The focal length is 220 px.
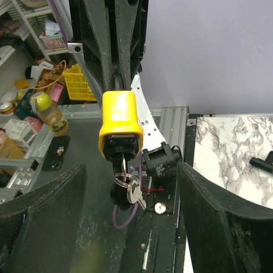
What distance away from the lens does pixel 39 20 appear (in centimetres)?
230.7

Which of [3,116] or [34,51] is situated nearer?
[3,116]

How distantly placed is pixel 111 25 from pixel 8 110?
2381 millimetres

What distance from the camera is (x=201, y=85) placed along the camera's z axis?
71.0cm

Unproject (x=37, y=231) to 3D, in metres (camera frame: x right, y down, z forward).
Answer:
(-0.035, 0.034, 0.079)

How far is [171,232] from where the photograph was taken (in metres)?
0.539

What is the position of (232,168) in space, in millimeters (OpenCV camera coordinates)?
(265, 87, 605)

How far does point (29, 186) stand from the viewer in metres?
0.747

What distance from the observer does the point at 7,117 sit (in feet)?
7.094

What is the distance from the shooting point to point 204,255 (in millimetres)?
88

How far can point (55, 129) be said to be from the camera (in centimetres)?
84.8

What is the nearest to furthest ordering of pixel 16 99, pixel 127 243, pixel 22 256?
1. pixel 22 256
2. pixel 127 243
3. pixel 16 99

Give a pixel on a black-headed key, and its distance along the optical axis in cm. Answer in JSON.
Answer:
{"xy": [122, 162], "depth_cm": 15.7}

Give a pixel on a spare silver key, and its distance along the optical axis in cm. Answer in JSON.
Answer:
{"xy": [135, 193], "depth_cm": 17.2}

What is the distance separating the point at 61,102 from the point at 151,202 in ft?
5.494

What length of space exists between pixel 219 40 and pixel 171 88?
0.702 ft

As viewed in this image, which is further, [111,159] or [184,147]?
[184,147]

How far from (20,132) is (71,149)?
1.295 meters

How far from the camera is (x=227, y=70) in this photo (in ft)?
2.121
